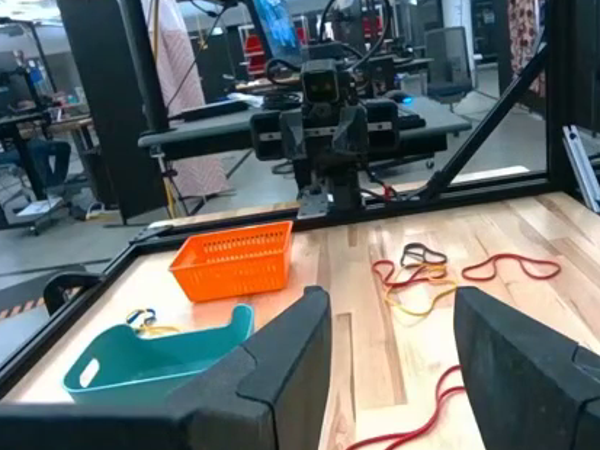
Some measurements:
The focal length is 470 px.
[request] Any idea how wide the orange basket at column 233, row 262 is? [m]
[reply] 0.147
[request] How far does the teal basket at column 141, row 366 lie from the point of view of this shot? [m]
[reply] 0.465
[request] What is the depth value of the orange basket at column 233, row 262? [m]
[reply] 0.578
